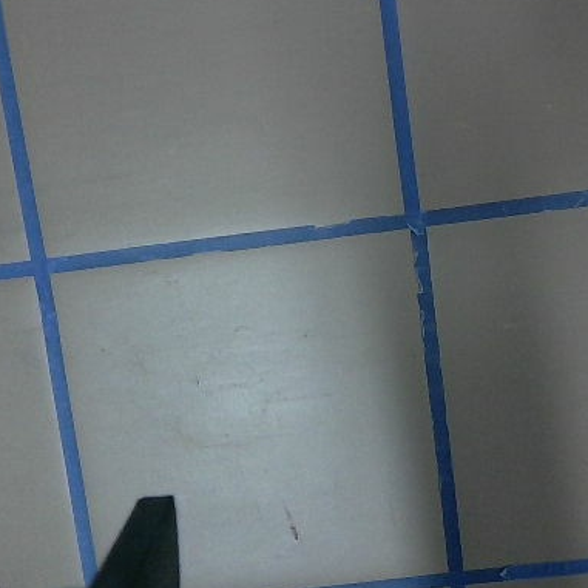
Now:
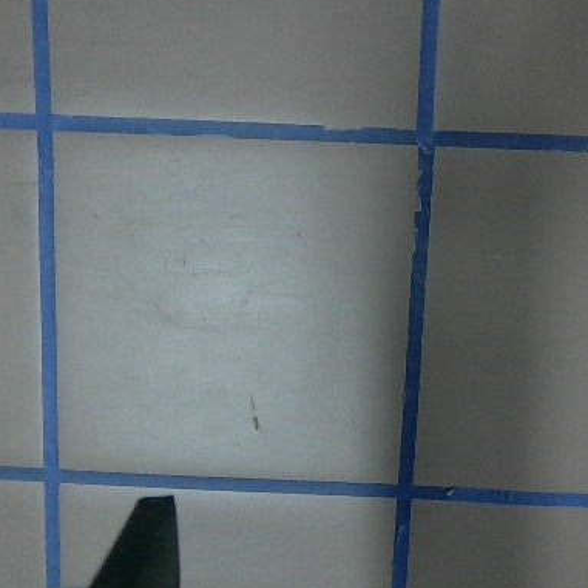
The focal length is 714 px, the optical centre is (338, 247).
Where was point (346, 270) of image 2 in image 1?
[359, 363]
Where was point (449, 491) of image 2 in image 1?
[502, 571]
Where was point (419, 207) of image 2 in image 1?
[420, 289]
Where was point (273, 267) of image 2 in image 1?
[286, 372]
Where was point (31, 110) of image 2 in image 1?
[26, 257]
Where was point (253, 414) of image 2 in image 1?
[290, 523]
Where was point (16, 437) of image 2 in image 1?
[56, 584]
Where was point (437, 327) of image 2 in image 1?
[460, 406]
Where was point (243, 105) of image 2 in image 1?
[230, 219]
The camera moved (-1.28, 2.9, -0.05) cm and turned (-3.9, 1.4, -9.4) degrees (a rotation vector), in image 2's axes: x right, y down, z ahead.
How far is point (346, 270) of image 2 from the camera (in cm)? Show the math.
Match in image 1: (359, 363)
Lens distortion: small
Without the rotation = (359, 363) rotated by (3.9, -1.4, 9.4) degrees = (326, 314)
Disparity in y = 314 - 270 = 44 px
Pixels from centre = 314 - 247 = 67 px
Depth = (focal length · move down - pixels from centre · move ahead) / disparity = (714 · 2.9 - 67 · (-0.05)) / 44 = (2070.6 - (-3.35)) / 44 = 2073.95 / 44 = 47.1 cm
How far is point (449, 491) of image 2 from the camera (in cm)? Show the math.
Match in image 1: (502, 571)
Lens distortion: small
Without the rotation = (502, 571) rotated by (3.9, -1.4, 9.4) degrees = (430, 533)
Disparity in y = 533 - 491 = 42 px
Pixels from centre = 533 - 247 = 286 px
Depth = (focal length · move down - pixels from centre · move ahead) / disparity = (714 · 2.9 - 286 · (-0.05)) / 42 = (2070.6 - (-14.3)) / 42 = 2084.9 / 42 = 49.6 cm
